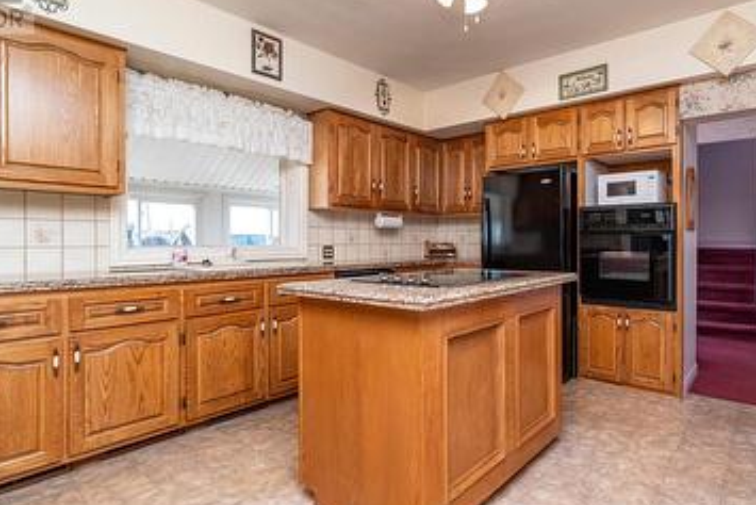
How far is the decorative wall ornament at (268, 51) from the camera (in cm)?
304.7
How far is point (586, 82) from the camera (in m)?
3.430
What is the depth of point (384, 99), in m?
3.941
